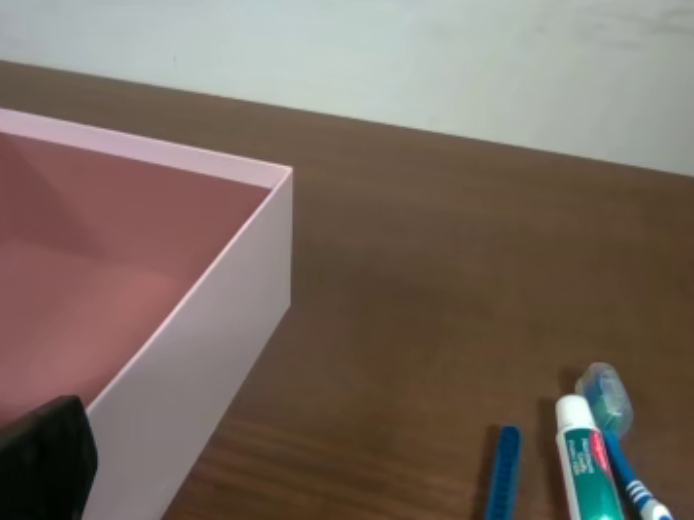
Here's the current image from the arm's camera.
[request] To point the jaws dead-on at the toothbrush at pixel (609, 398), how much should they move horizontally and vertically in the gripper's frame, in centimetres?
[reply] 10.4 centimetres right; 14.7 centimetres down
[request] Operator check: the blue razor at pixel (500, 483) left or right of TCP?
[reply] right
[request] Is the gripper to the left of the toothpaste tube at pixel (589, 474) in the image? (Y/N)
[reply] Y
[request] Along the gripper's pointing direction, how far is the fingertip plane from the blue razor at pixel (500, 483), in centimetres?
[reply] 13.2 centimetres
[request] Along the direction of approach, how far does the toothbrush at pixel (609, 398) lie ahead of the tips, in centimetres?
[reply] 17.1 centimetres
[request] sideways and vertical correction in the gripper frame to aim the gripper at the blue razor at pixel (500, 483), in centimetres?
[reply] 4.6 centimetres right; 16.2 centimetres down
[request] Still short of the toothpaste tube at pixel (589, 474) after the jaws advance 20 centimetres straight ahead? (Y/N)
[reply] N
